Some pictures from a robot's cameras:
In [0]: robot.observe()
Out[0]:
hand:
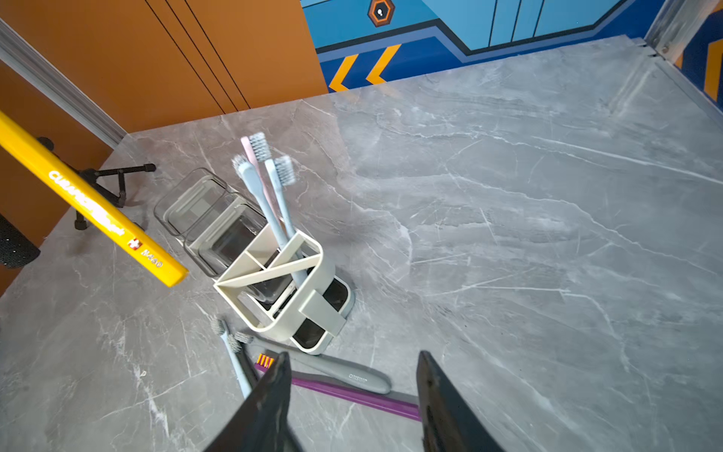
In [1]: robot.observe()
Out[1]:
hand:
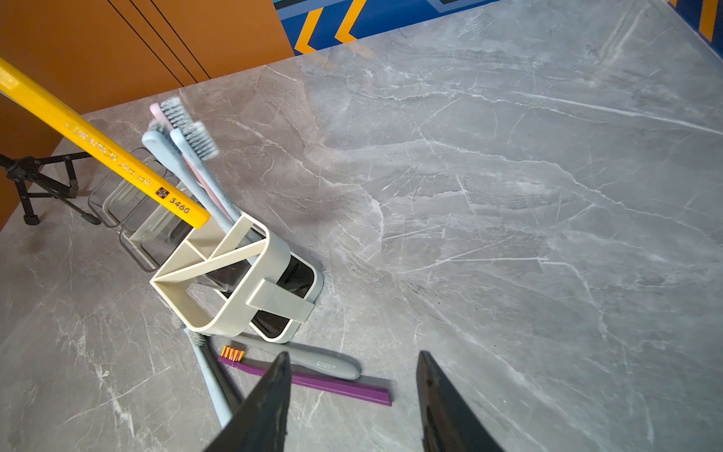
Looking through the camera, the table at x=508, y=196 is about 271 mm away.
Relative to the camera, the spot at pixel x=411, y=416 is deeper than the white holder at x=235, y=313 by 32 mm.
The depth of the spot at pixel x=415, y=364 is 227 mm.
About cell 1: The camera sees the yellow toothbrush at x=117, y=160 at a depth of 141 mm.
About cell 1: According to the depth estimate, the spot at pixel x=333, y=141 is 369 mm from the camera.
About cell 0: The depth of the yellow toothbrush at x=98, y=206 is 142 mm.
